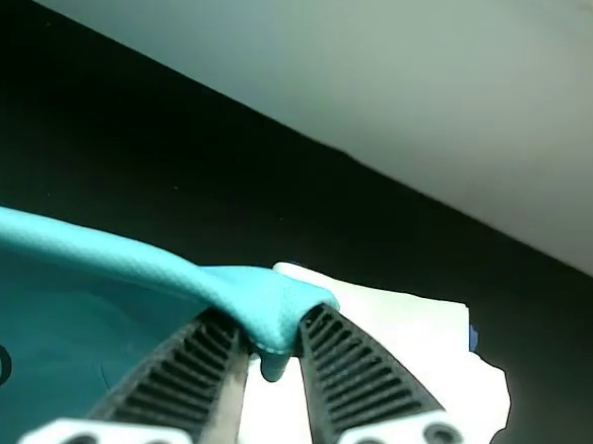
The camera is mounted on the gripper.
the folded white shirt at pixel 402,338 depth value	34.8 centimetres
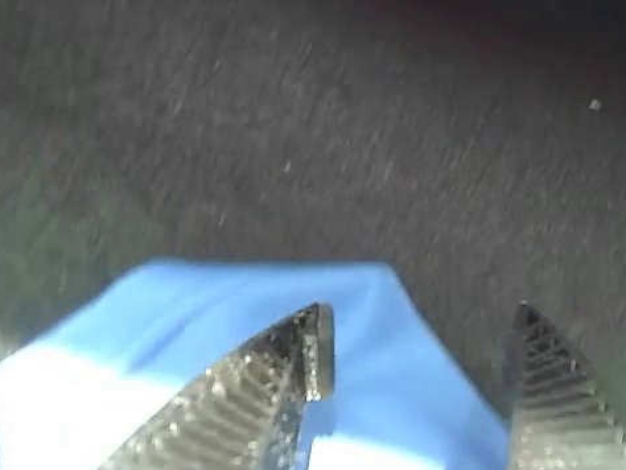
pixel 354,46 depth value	17.8 centimetres
